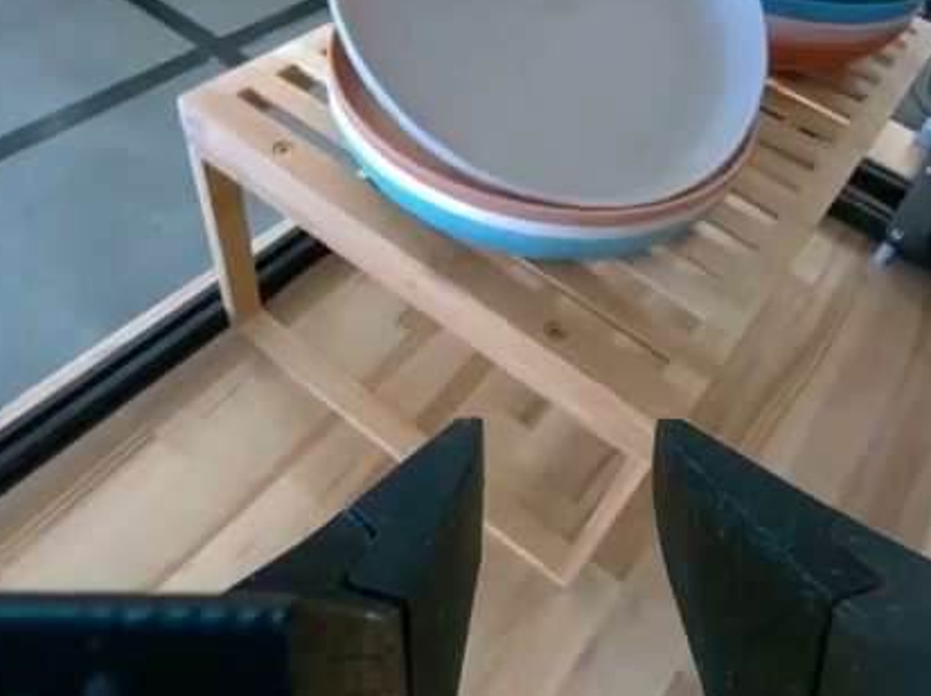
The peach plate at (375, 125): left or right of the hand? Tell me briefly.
With the gripper as reference, the peach plate at (375, 125) sits to the left.

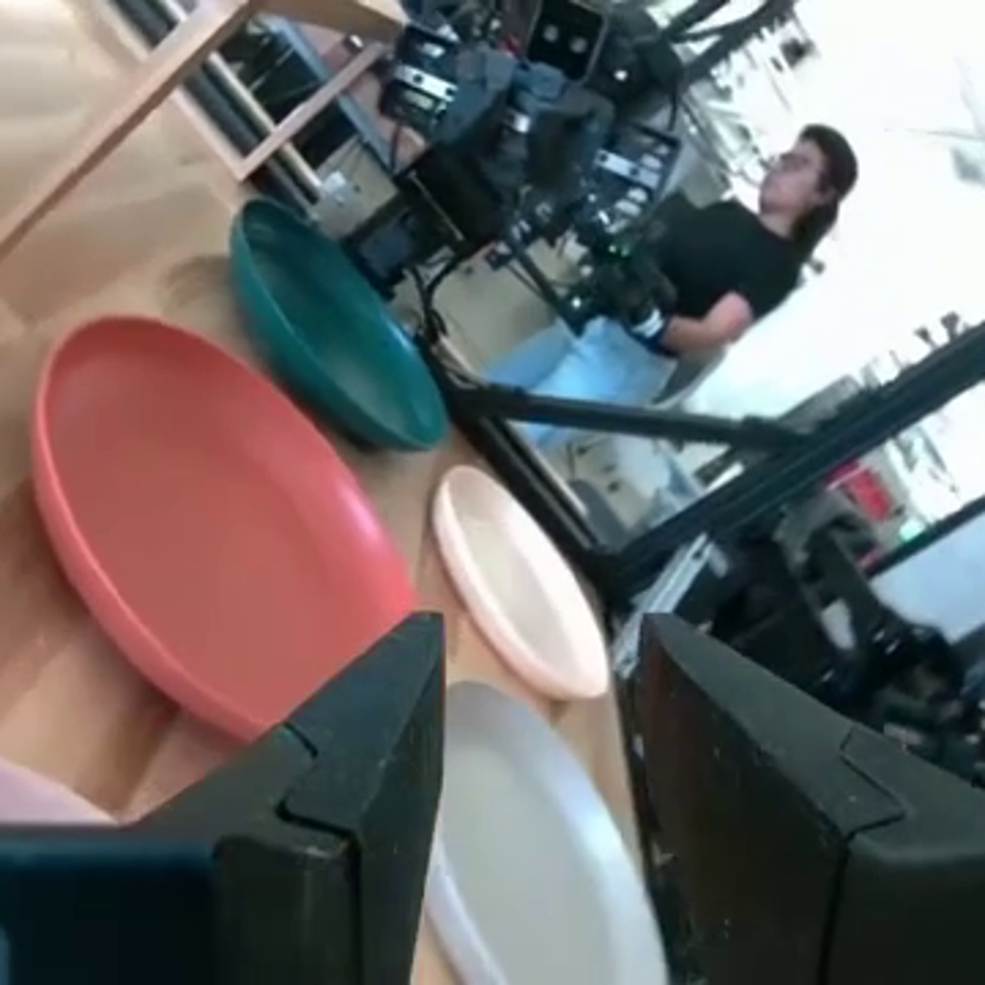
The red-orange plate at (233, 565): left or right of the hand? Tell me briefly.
With the gripper as reference, the red-orange plate at (233, 565) sits to the left.

